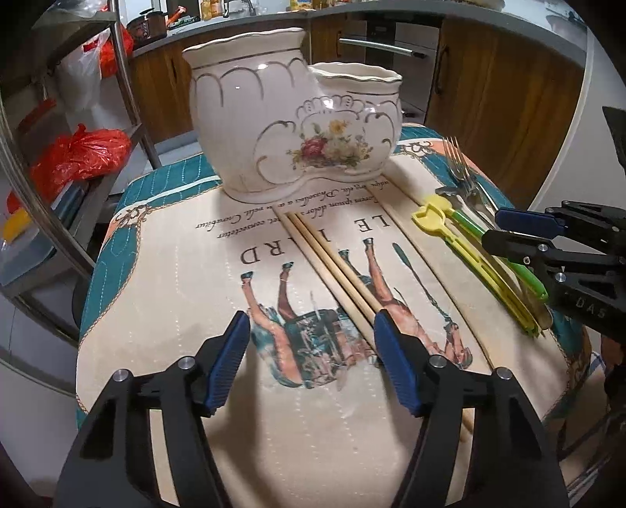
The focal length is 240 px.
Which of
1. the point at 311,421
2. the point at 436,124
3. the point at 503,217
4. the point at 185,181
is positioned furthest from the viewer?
the point at 436,124

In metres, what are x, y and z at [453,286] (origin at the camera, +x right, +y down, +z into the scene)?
(0.097, 0.021, 0.142)

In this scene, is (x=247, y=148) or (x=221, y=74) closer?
(x=221, y=74)

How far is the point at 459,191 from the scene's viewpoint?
0.200 m

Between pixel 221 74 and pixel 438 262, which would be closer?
pixel 221 74

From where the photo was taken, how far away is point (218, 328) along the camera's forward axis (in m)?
0.128

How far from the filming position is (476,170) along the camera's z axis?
229 millimetres

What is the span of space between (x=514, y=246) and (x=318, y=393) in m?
0.145

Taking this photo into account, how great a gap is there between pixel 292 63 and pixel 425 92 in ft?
2.100

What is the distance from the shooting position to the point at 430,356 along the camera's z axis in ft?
0.252

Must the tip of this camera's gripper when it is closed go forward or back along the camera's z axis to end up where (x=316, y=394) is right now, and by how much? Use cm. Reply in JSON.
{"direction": "back", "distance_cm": 2.4}

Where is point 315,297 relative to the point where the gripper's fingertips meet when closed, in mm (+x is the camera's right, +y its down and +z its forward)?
(4, -11, 10)

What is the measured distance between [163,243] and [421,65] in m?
0.763

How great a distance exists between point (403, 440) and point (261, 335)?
0.316 feet

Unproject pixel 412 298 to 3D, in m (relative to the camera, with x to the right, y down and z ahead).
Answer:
(0.063, 0.026, 0.138)

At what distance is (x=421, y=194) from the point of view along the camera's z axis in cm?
20.0

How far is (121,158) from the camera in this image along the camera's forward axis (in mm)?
384

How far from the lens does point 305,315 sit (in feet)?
0.438

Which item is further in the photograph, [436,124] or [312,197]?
[436,124]

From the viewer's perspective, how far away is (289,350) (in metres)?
0.122

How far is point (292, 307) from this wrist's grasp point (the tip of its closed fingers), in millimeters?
13

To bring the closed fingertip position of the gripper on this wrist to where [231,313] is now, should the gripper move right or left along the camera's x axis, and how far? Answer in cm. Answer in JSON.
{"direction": "left", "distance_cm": 4.6}

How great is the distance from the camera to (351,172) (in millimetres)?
196

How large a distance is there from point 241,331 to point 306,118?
0.446 feet

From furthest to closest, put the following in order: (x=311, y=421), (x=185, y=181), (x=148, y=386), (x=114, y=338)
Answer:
(x=185, y=181) > (x=114, y=338) > (x=311, y=421) > (x=148, y=386)

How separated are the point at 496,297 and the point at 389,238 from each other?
9.4 centimetres

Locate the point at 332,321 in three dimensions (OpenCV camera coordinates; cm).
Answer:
(1.2, 3.6, 13.1)
